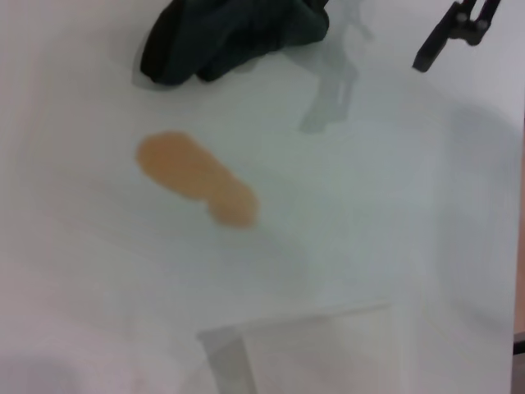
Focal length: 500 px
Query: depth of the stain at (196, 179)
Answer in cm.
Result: It's about 28.4 cm away.
